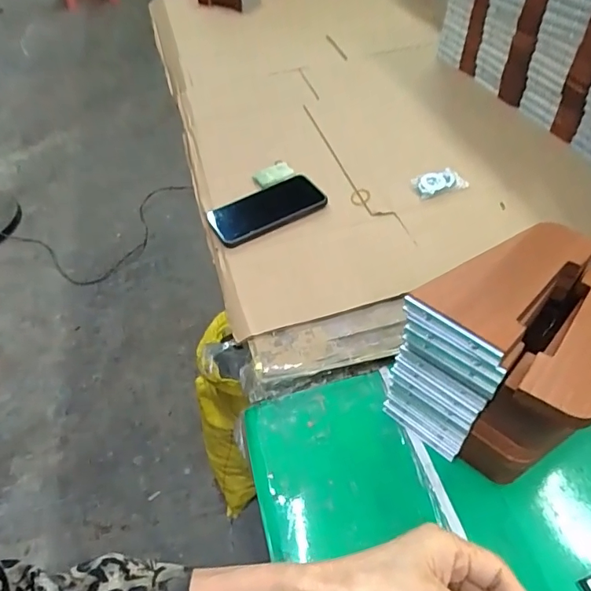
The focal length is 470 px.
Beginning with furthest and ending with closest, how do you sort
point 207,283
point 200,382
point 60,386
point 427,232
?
1. point 207,283
2. point 60,386
3. point 200,382
4. point 427,232

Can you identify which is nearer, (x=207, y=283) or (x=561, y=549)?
(x=561, y=549)

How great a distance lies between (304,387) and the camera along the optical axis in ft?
1.623

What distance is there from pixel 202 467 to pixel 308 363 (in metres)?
0.749

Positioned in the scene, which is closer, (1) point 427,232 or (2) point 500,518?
(2) point 500,518

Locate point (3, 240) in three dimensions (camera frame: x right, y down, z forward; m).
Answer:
(-1.094, -0.205, 1.760)

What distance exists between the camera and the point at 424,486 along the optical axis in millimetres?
423

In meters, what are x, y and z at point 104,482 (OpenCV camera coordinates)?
(-0.465, 0.455, 1.141)

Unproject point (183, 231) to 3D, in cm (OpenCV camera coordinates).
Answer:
(-40.3, -23.1, 169.2)

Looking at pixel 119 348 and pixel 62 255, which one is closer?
pixel 119 348

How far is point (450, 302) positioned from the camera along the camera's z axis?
1.127ft

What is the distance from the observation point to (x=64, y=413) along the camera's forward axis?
1.256m

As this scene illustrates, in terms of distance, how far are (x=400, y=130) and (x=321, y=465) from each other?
841 mm

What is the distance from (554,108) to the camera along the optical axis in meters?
0.756

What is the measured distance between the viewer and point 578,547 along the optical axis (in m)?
0.383

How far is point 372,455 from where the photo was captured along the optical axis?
1.438ft

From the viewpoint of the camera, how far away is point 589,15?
65.5 centimetres

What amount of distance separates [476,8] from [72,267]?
1.454 meters

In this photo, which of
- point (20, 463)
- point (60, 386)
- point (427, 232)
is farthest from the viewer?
point (60, 386)

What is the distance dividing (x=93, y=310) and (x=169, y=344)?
1.007ft

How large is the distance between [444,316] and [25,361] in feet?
4.568

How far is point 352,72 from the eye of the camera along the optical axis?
1043 millimetres

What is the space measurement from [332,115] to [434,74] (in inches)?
9.26
